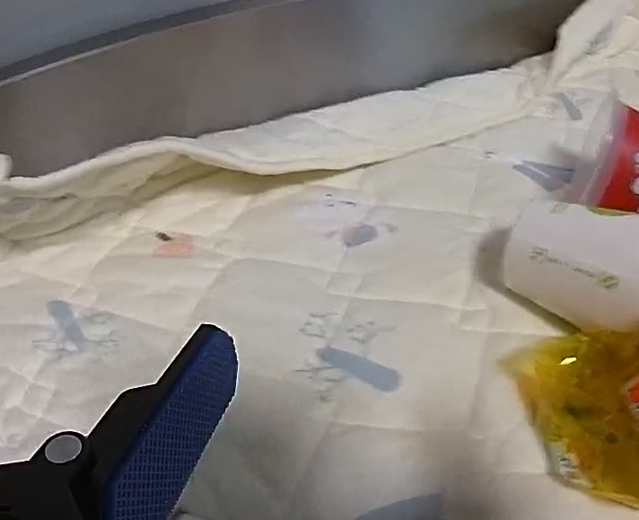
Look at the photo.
What's the spatial distance between the surface at <100, 56> and the surface at <96, 86>? Report lengths in centimetres.
2.0 centimetres
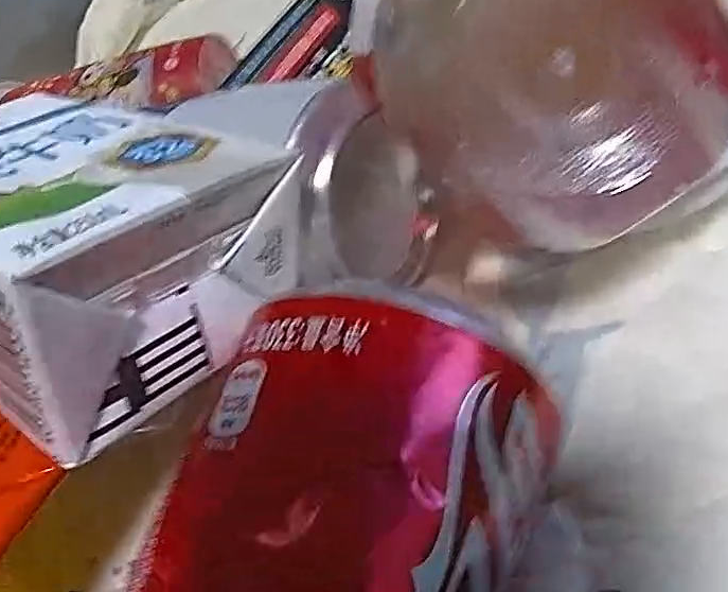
What's the spatial distance between the surface at <281, 90> and the surface at <679, 53>? Report lengths in centimetres.
9.5 centimetres
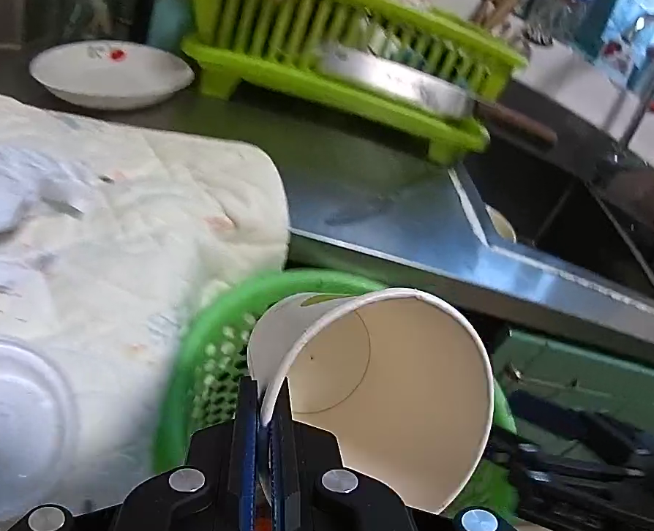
What's the spatial distance between the surface at <336, 395> and the surface at <123, 153>? Report lengths in centimetres.
27.6 centimetres
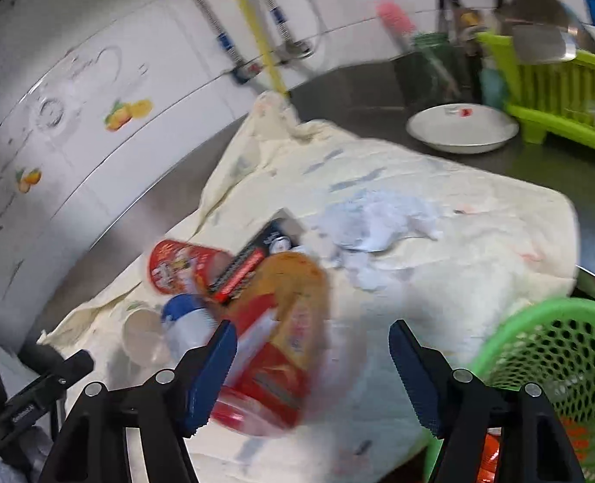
What's the spatial distance between the surface at <359, 120> and the surface at <305, 461>? Report lengths in centimetres.
62.8 centimetres
